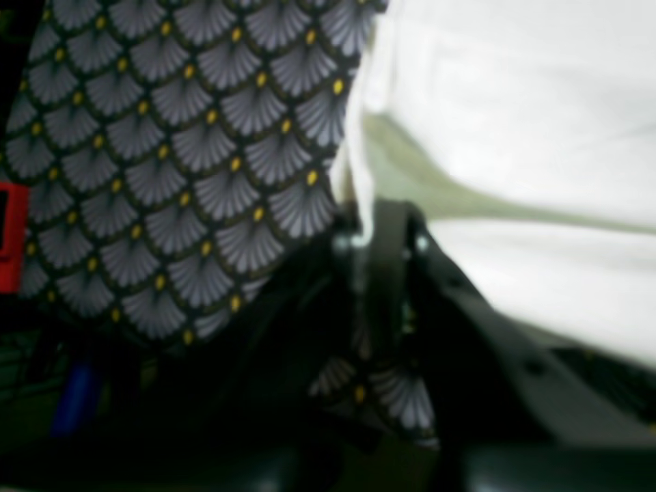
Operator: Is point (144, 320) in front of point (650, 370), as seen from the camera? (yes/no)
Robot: no
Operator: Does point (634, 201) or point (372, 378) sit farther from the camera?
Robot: My answer is point (372, 378).
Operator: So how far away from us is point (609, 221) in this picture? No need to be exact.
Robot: Roughly 11 centimetres.
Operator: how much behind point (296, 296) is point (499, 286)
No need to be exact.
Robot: 3 centimetres.
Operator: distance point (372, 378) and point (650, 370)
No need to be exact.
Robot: Roughly 9 centimetres in a straight line.
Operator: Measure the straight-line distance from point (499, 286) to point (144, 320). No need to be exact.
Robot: 15 centimetres or so.
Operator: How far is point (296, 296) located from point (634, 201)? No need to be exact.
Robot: My estimate is 11 centimetres.
